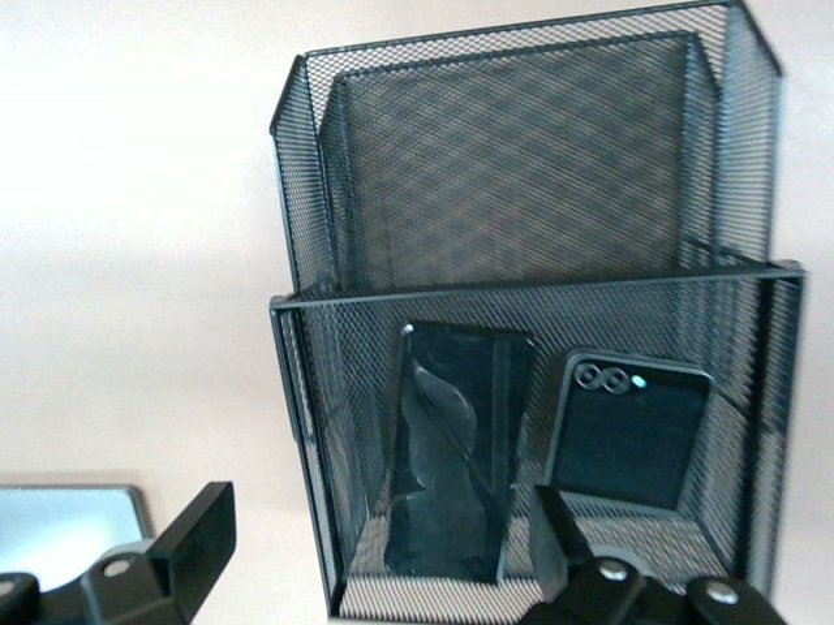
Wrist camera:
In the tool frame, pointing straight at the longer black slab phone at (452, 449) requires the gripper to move down.
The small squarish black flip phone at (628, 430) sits 0.149 metres from the gripper's fingertips.
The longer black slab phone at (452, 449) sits 0.121 metres from the gripper's fingertips.
